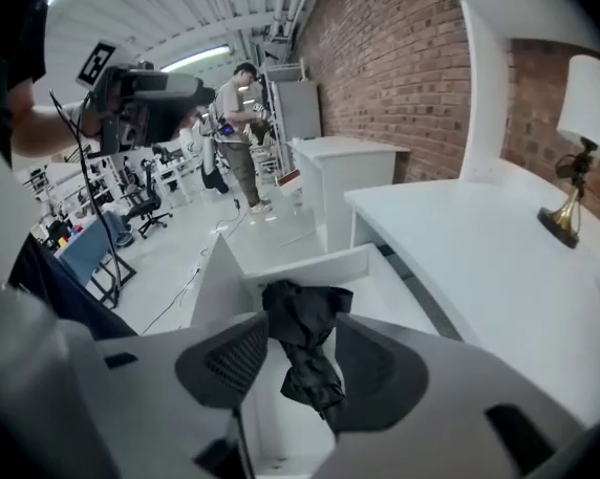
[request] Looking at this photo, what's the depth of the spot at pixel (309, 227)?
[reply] That's 5.4 ft.
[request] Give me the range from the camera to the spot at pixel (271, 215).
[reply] 6.5 ft.
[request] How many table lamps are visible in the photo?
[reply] There is one table lamp.
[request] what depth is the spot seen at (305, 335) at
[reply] The depth is 0.7 ft.
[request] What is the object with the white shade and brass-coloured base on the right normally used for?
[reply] It is normally used for lighting up a room or desk.
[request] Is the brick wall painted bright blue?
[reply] No, the brick wall is reddish-brown.
